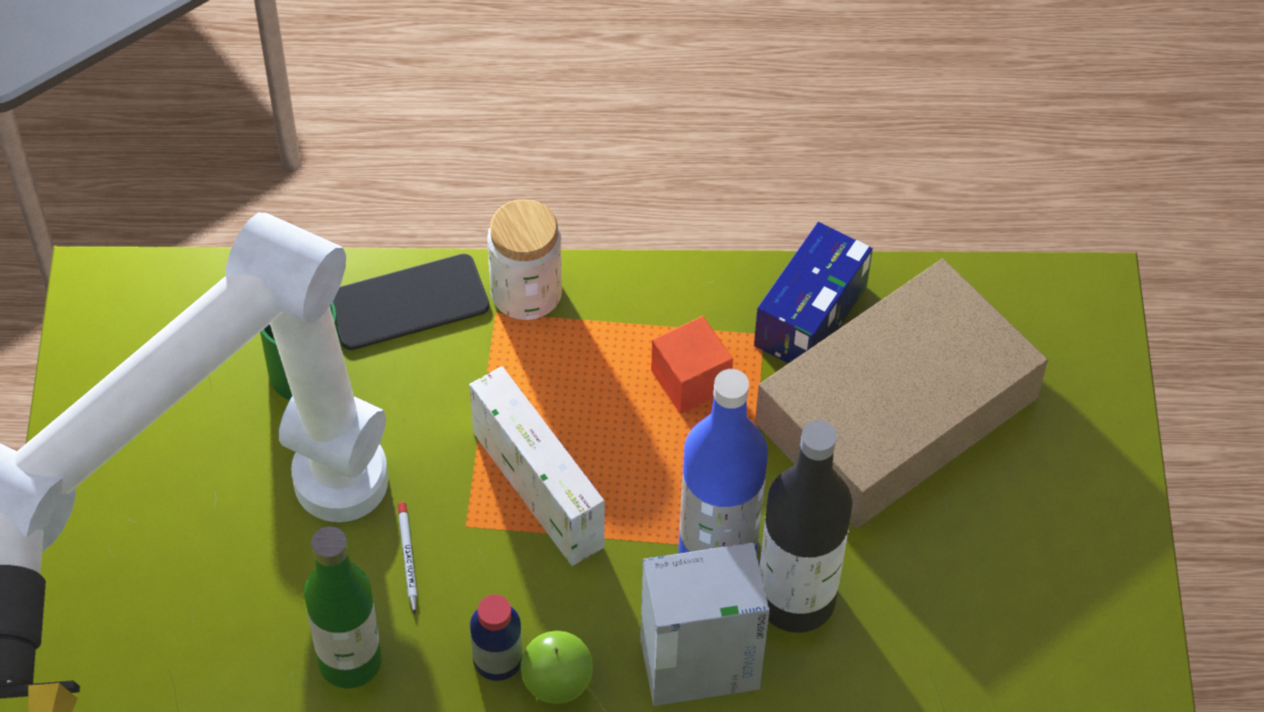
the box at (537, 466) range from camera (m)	2.48
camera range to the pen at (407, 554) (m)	2.52
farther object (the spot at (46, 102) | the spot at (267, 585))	spot at (46, 102)
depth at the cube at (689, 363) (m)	2.58
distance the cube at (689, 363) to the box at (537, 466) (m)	0.20
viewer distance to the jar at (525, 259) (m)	2.59
